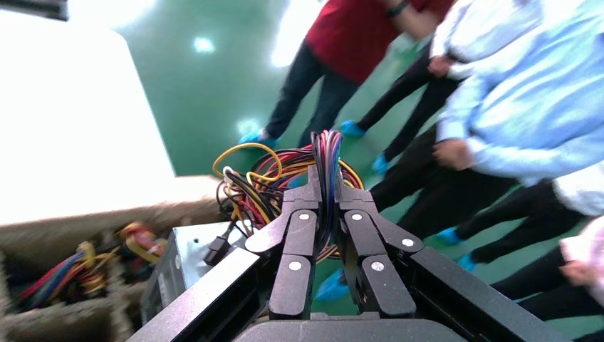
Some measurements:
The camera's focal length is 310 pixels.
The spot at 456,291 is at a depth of 0.08 m.
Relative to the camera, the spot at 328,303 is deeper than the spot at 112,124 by 0.83 m.
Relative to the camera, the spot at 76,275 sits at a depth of 0.32 m.
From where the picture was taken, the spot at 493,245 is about 2.09 m away.
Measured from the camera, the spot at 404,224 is 1.30 m away.
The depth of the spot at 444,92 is 1.91 m.
